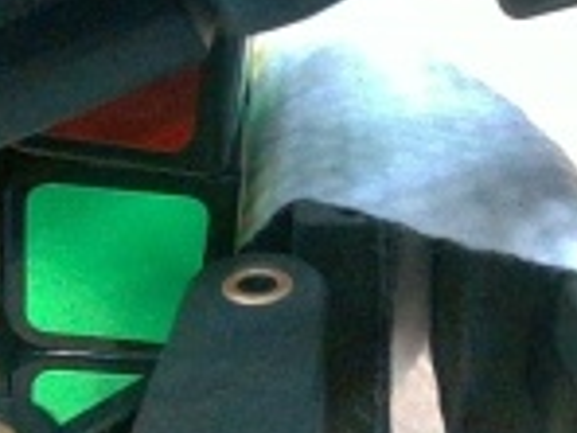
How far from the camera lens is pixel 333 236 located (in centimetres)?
9.1

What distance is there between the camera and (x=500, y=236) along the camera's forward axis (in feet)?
0.29

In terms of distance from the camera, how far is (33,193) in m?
0.06

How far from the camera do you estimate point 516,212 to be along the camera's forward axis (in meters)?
0.09

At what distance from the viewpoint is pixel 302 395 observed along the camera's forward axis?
0.07 m

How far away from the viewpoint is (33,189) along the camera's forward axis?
0.191 ft

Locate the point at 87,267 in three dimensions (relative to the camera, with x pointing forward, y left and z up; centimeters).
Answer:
(6.2, 1.4, -0.3)

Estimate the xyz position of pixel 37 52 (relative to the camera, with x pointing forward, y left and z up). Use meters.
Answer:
(0.045, 0.013, 0.009)

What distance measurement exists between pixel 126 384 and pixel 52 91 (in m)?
0.03

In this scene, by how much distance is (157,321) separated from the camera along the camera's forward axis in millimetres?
66

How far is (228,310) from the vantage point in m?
0.08

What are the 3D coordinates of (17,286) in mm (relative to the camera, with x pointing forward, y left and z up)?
(62, 19, -5)

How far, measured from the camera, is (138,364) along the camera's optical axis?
2.78 inches
